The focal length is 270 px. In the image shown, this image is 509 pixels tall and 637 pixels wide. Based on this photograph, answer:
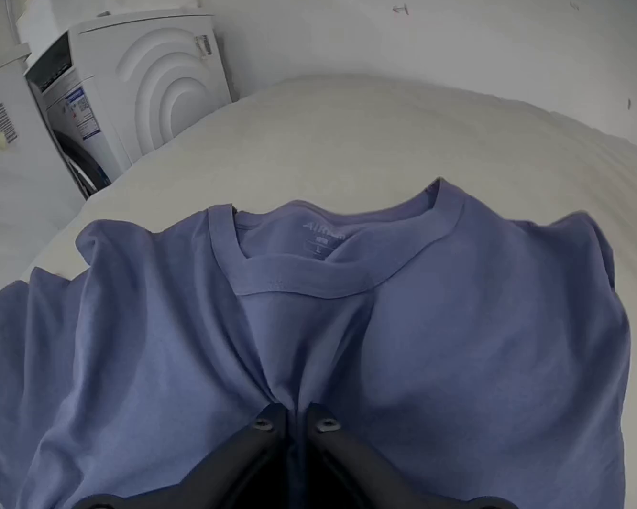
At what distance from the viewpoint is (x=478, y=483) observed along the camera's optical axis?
0.221 ft

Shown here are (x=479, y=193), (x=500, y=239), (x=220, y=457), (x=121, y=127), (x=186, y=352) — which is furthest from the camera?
(x=121, y=127)

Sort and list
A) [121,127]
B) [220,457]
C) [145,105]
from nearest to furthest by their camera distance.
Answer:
[220,457] < [121,127] < [145,105]

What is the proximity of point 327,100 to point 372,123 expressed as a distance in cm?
18.1

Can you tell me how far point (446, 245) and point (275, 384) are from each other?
12.0cm

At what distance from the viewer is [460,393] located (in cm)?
9.6

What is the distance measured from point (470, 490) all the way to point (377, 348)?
7.5 centimetres

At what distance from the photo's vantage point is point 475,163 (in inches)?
9.40

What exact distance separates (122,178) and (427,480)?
0.45 metres

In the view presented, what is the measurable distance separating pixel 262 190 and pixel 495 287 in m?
0.19

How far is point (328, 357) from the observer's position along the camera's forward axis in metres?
0.11

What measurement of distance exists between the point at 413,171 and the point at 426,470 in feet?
0.73

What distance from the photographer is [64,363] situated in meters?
0.11

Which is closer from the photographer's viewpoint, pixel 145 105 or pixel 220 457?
pixel 220 457

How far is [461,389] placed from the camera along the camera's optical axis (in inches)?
3.84

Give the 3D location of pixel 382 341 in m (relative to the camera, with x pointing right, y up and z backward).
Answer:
(0.029, -0.038, -0.115)

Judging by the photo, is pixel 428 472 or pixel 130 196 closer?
pixel 428 472

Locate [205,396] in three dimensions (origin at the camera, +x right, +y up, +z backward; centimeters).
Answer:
(-4.9, -6.0, -9.9)

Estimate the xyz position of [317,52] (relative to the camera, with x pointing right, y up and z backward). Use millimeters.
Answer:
(11, 710, -787)

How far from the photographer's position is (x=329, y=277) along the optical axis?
131mm

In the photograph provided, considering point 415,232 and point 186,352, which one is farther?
point 415,232

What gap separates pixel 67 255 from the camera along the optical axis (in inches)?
7.80

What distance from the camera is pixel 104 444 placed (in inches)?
3.19
